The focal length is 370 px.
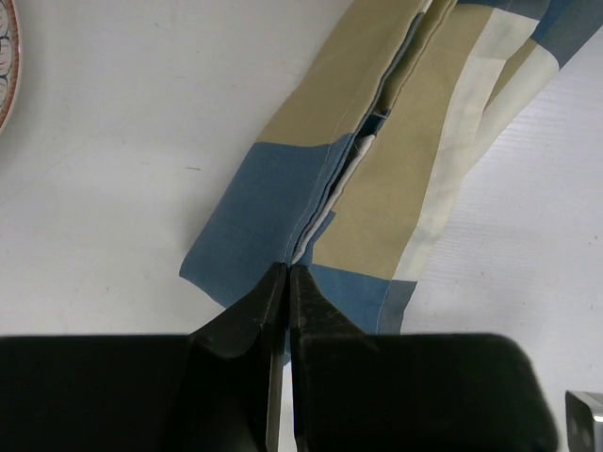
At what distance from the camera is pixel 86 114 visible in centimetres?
25.3

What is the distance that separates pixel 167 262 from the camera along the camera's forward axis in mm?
273

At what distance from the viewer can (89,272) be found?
0.273 m

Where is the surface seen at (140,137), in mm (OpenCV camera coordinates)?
(-115, -66, 258)

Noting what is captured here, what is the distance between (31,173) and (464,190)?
0.314 metres

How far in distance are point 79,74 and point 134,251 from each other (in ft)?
0.417

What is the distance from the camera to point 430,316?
0.291 meters

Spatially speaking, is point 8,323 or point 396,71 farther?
point 8,323

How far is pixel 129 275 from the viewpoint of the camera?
274 millimetres

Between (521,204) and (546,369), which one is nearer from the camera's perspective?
(521,204)

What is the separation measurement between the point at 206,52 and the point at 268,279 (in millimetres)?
196

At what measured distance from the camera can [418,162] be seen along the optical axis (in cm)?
27.0

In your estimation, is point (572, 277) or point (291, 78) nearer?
point (291, 78)

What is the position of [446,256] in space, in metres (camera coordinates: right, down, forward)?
(0.109, 0.019, 0.283)

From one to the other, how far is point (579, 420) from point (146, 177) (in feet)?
1.091

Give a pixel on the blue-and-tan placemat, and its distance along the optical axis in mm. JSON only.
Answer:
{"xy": [395, 188], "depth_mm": 274}

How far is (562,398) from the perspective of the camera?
0.311m

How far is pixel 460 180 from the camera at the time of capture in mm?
273
